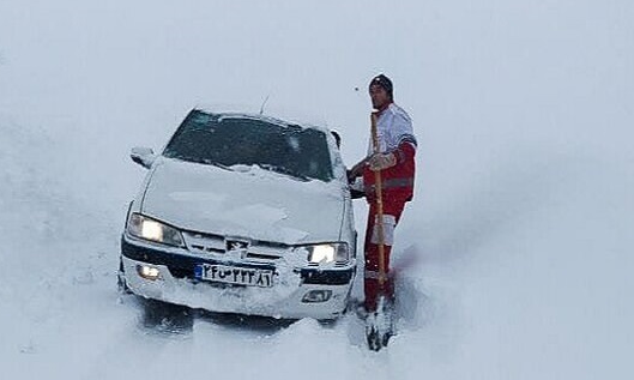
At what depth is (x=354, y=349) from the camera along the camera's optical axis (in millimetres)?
5683

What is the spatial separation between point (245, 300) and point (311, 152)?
1965mm

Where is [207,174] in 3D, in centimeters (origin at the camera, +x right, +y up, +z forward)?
(-78, 11, 626)

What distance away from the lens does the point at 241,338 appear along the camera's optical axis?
5.64 meters

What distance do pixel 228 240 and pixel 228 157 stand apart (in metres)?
1.36

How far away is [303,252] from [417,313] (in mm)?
1262

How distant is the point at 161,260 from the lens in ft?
17.9

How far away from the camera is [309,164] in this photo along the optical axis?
6.92m

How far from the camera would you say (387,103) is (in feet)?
23.4

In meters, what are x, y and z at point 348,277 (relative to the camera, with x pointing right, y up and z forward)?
(0.21, -0.58, 5.78)

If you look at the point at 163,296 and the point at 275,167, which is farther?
the point at 275,167

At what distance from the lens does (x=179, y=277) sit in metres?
5.45

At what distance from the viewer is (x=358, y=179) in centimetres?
739

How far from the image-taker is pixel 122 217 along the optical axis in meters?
8.31

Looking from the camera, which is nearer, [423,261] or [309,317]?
[309,317]

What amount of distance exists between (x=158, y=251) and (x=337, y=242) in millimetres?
1161

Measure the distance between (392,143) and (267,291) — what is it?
2.03 metres

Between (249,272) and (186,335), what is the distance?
0.63m

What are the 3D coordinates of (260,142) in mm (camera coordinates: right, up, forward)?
(-452, 385, 7014)

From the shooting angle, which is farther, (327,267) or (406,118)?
(406,118)

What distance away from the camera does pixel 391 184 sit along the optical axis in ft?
22.7
